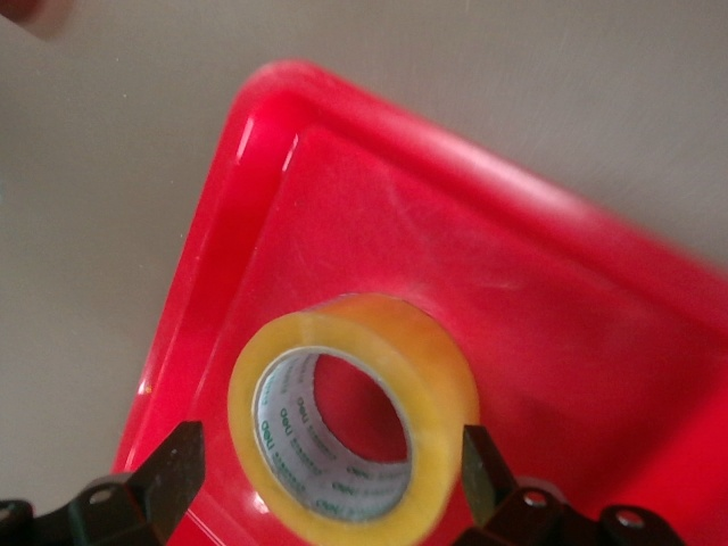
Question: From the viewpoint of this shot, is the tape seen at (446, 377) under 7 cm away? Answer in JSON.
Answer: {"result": false}

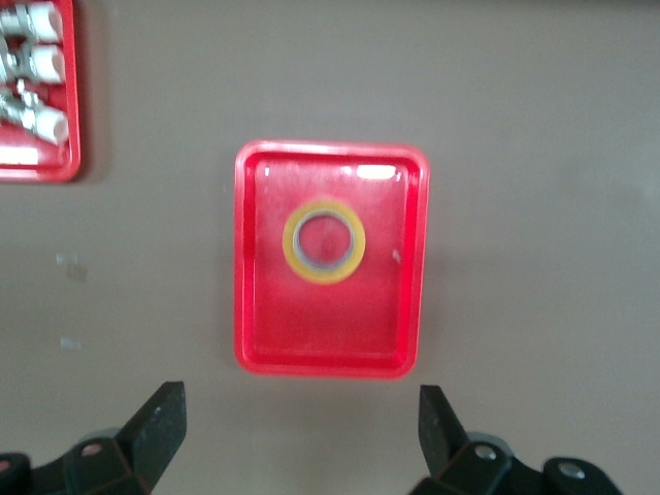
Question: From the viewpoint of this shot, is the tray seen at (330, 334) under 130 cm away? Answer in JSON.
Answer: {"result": true}

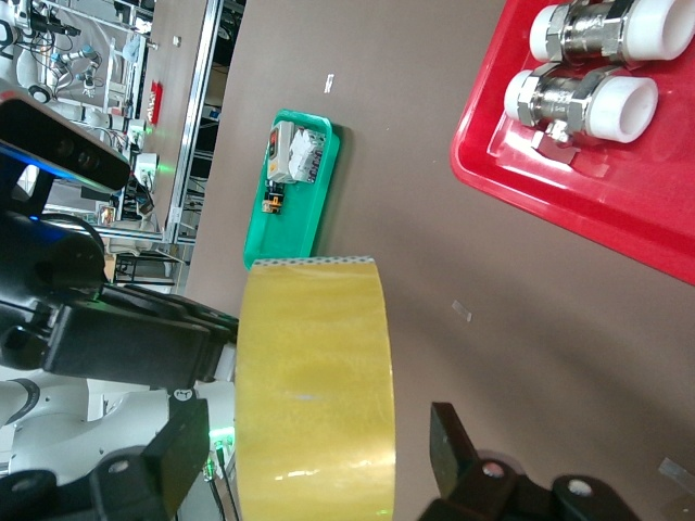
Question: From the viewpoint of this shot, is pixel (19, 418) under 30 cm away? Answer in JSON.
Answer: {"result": false}

